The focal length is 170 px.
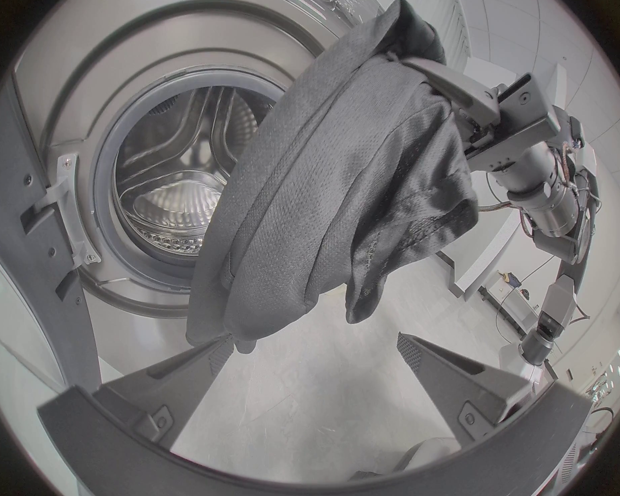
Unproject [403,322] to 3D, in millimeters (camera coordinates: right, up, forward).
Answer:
(518, -418, 851)

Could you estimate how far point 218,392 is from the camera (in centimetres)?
35.0

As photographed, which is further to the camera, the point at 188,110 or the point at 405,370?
the point at 405,370

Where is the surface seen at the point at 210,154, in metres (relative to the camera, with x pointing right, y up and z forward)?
(-0.257, 0.242, 0.380)

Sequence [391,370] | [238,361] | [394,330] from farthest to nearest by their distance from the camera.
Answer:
[394,330] → [391,370] → [238,361]

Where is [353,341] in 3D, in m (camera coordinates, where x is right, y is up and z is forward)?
(0.179, -0.389, 0.656)

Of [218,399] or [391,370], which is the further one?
[391,370]

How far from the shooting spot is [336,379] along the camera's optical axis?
19.80 inches

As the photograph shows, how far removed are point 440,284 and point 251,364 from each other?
1.836 metres

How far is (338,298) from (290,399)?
0.507m

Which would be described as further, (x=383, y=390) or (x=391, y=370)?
(x=391, y=370)

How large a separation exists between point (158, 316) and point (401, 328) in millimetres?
990

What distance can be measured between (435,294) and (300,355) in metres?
1.341

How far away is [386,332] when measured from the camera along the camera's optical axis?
75.6 centimetres

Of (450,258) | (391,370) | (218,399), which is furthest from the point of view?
(450,258)

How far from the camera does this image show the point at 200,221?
1.529 ft

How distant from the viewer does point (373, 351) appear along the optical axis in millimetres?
643

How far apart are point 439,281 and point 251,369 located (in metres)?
1.869

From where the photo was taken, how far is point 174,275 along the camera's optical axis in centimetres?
23.0

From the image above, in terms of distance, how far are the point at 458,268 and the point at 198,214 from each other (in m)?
2.423

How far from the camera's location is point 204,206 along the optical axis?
45.9 cm

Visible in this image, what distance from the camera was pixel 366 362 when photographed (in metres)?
0.589

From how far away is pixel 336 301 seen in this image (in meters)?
0.812
